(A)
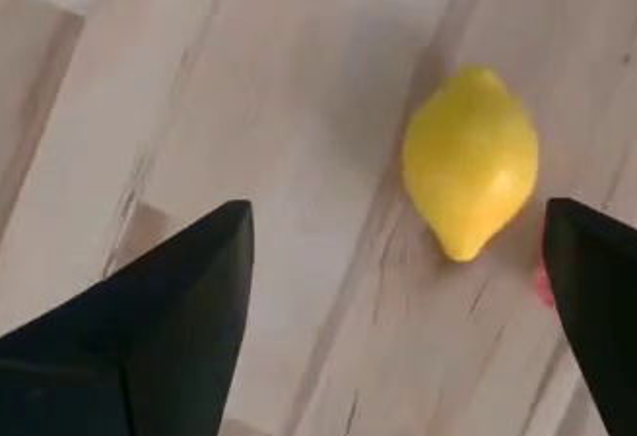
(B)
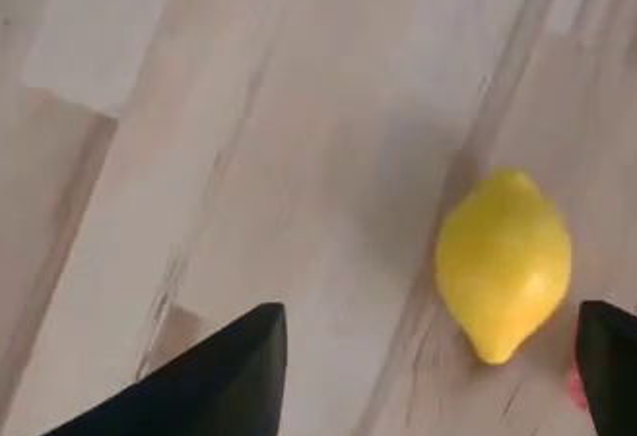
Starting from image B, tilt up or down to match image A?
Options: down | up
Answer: down
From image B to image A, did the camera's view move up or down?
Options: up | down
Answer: down
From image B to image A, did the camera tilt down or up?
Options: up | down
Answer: down
